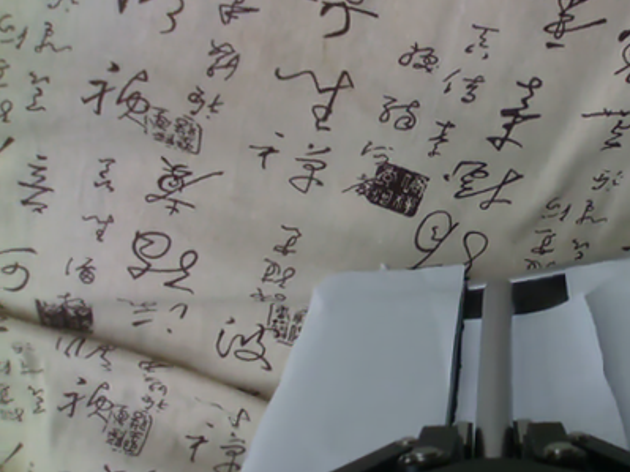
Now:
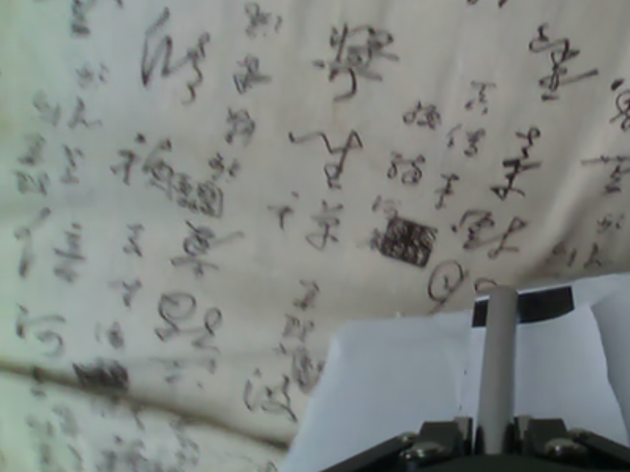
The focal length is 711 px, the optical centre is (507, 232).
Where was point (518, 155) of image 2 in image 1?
[517, 105]
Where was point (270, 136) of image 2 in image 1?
[256, 72]
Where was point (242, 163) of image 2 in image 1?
[224, 99]
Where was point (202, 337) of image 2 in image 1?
[177, 277]
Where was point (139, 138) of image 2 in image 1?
[113, 67]
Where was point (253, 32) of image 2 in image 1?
out of view
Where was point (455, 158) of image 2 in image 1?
[451, 105]
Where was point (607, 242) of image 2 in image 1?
[602, 198]
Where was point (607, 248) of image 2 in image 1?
[602, 205]
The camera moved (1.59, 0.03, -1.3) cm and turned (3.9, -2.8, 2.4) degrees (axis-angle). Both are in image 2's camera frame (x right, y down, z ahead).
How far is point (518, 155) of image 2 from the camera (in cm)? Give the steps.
Match in image 1: (517, 105)
Lens distortion: small
Without the rotation = (517, 105) rotated by (-3.9, 2.8, -2.4) degrees = (547, 153)
Shift in x = 547 - 518 = 29 px
Pixels from centre = 547 - 507 = 40 px
Depth = (focal length × move right - pixels from centre × move ahead) / shift = (711 × 1.59 - 40 × (-1.3)) / 29 = (1130.49 - (-52)) / 29 = 1182.49 / 29 = 40.8 cm
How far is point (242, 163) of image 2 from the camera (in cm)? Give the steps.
Match in image 1: (224, 99)
Lens distortion: small
Without the rotation = (224, 99) rotated by (-3.9, 2.8, -2.4) degrees = (262, 161)
Shift in x = 262 - 242 = 20 px
Pixels from centre = 262 - 507 = -245 px
Depth = (focal length × move right - pixels from centre × move ahead) / shift = (711 × 1.59 - (-245) × (-1.3)) / 20 = (1130.49 - 318.5) / 20 = 811.99 / 20 = 40.6 cm
